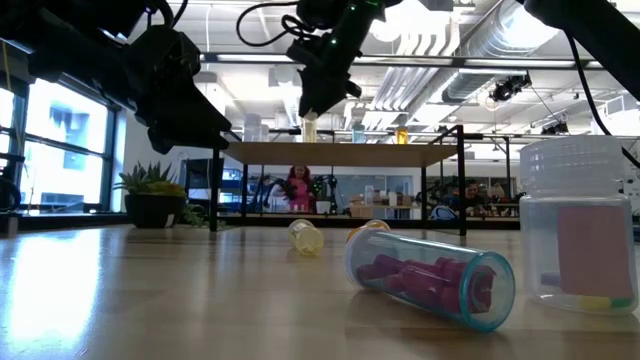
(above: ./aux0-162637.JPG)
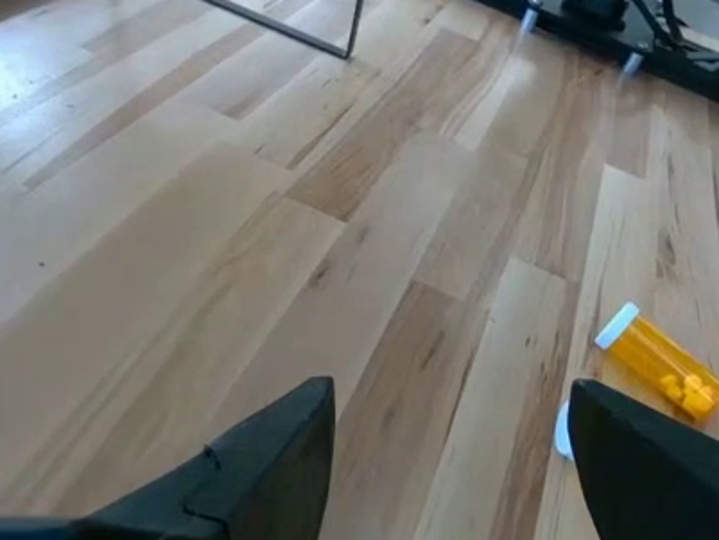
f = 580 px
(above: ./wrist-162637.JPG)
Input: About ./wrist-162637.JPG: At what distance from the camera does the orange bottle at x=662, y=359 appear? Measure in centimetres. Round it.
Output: 28
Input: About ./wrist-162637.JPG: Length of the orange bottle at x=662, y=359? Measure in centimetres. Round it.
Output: 6
